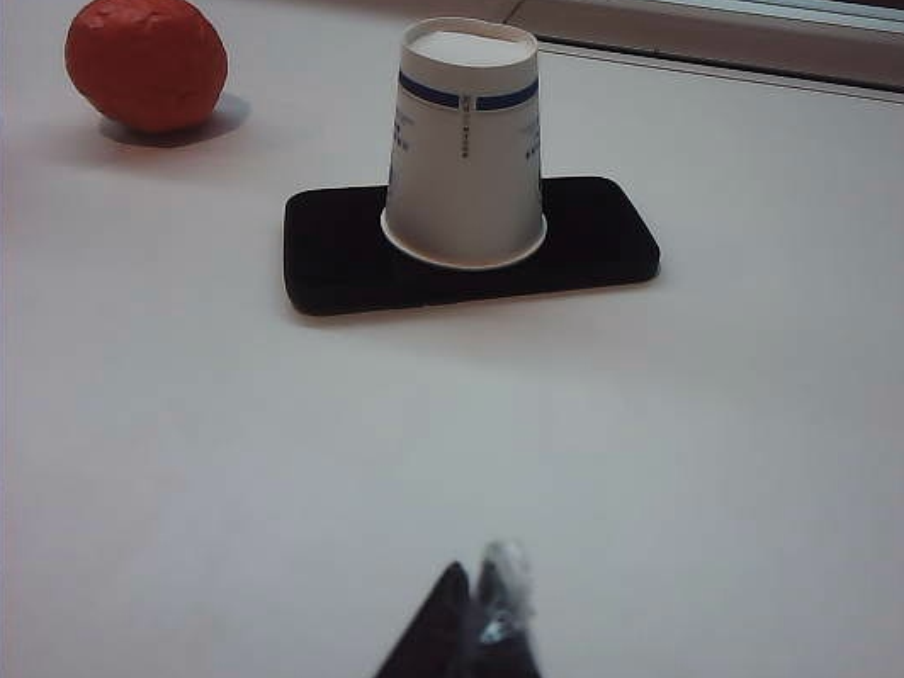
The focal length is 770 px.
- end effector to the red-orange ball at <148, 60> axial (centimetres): 32
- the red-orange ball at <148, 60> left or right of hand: left
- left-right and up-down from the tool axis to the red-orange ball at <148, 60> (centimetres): 20 left and 3 down
